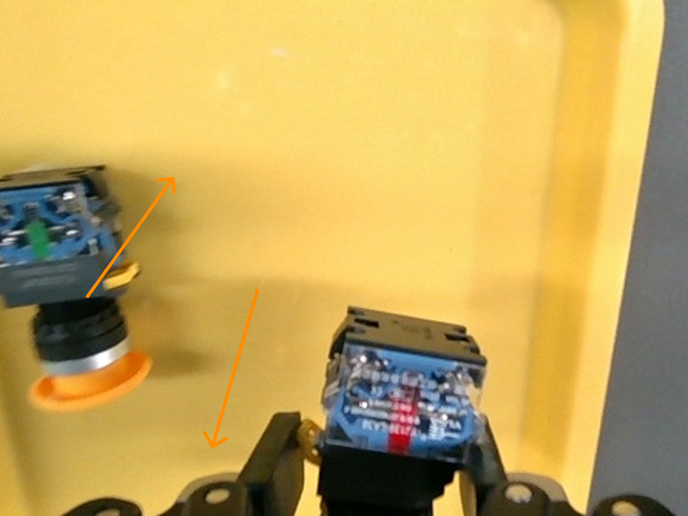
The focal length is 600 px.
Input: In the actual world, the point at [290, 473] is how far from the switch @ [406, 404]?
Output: 4 centimeters.
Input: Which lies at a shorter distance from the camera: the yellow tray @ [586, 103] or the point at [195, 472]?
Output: The yellow tray @ [586, 103].
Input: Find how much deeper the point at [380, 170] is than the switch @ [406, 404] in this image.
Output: 9 centimeters.
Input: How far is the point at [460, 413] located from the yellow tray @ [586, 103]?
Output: 14 centimeters.
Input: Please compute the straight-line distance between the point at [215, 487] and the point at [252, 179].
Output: 13 centimeters.
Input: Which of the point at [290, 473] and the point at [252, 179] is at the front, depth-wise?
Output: The point at [290, 473].
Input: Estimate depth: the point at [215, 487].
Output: 12 centimeters.
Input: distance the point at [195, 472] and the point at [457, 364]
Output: 18 centimeters.
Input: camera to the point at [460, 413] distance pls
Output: 13 centimeters.
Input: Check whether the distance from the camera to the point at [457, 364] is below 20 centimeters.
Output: Yes.
